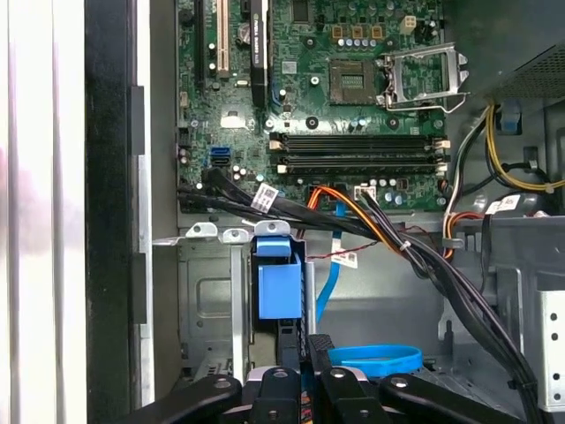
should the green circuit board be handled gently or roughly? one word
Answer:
gently
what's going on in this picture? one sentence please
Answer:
a black gripper is reaching into an open desktop computer case with a green circuit board, bundled cables and blue plastic parts inside.
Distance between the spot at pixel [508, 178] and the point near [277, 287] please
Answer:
Around 238 millimetres
